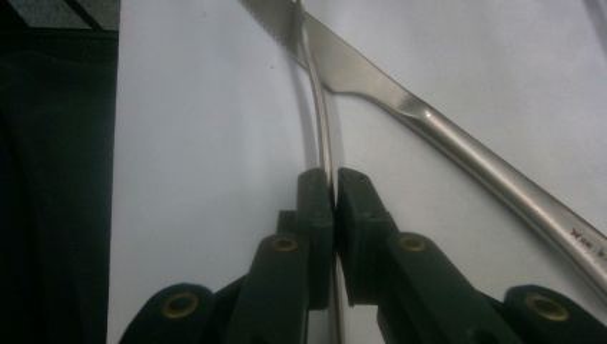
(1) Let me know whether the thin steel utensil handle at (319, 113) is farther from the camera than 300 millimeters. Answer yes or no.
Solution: no
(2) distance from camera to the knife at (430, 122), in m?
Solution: 0.126
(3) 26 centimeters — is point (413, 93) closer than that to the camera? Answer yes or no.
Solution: yes
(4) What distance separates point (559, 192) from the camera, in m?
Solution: 0.124
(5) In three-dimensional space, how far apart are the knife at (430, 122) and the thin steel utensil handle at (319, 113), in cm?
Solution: 4.5
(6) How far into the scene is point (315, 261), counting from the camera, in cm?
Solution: 7.2
